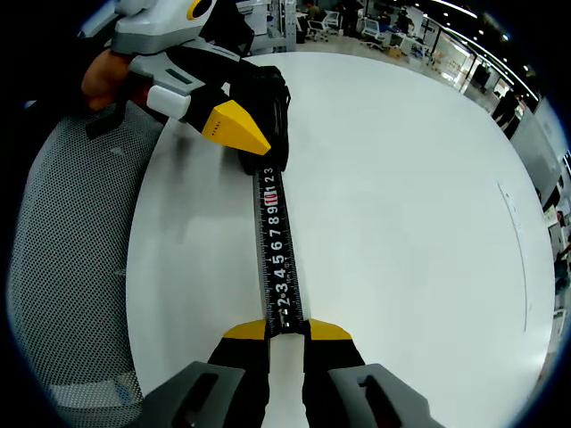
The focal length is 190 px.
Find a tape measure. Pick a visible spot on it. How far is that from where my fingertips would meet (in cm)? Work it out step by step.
Where the fingertips would meet: pixel (293, 312), depth ≈ 12.5 cm
Tape measure: pixel (280, 287), depth ≈ 11.6 cm
Ahead = object depth - fingertip depth = 11.6 - 12.5 = -0.9 cm
Right of the fingertips ≈ -0.9 cm
Down from the fingertips ≈ -2.3 cm
Total distance = √(ahead² + right² + down²) = √((-0.9)² + (-0.9)² + (-2.3)²) = 2.6 cm
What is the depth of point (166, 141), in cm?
19.9
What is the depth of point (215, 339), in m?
0.120
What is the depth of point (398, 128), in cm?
19.6
